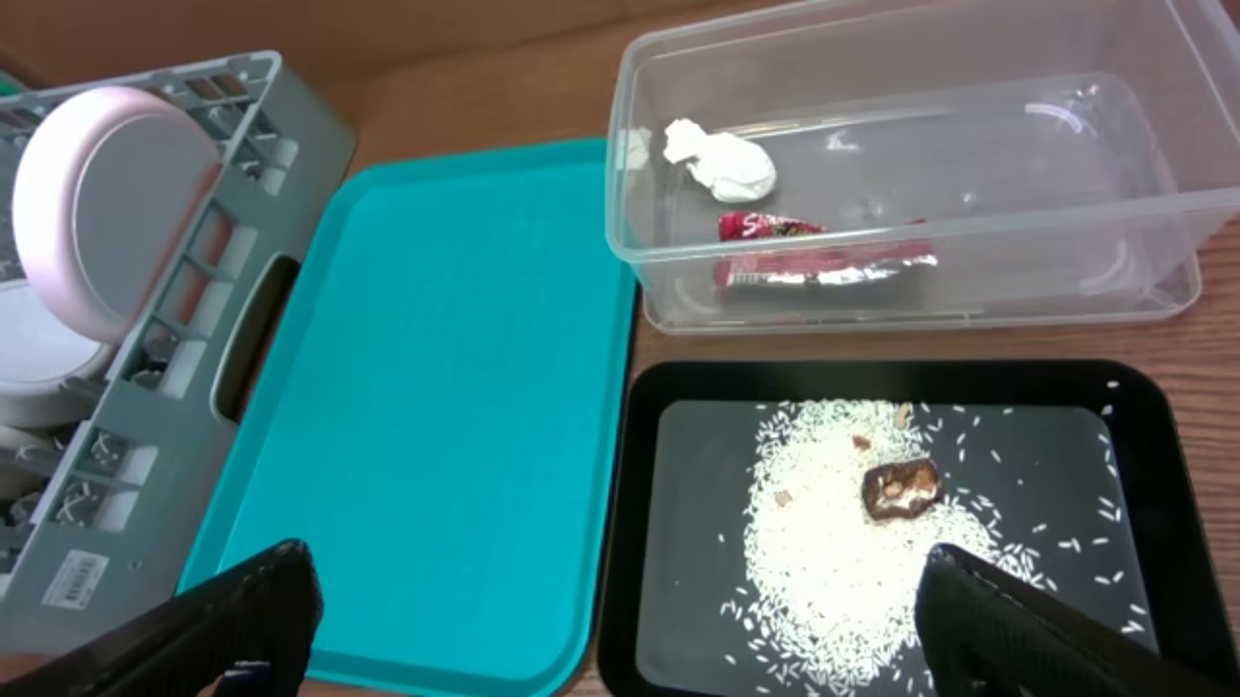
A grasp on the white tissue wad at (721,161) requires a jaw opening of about 4.1 centimeters.
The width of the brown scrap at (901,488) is 2.8 centimeters.
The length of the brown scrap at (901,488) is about 4.3 centimeters.
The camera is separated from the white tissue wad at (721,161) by 44.3 centimeters.
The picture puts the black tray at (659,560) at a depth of 36.6 centimeters.
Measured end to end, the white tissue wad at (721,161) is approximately 8.7 centimeters.
